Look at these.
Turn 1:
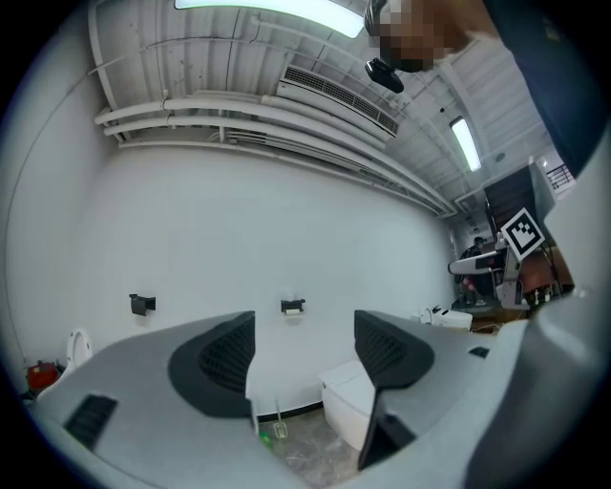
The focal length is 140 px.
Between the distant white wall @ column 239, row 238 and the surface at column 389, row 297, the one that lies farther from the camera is the surface at column 389, row 297.
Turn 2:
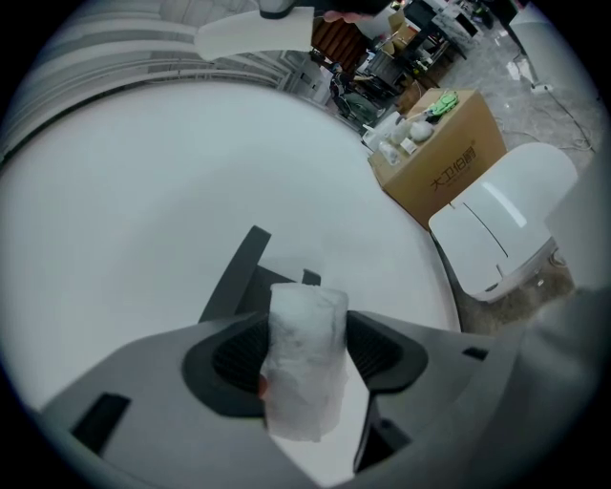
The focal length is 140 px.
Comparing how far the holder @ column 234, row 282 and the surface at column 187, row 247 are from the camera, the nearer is the holder @ column 234, row 282.
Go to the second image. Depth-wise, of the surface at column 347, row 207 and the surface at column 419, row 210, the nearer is the surface at column 347, row 207.
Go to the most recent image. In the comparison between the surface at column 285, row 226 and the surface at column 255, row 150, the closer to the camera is the surface at column 285, row 226.
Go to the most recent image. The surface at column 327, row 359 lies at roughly 0.07 m from the camera.
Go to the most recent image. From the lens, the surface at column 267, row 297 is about 0.18 m away.
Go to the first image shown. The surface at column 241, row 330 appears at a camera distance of 0.07 m.
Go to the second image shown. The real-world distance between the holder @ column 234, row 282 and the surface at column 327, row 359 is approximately 0.08 m.
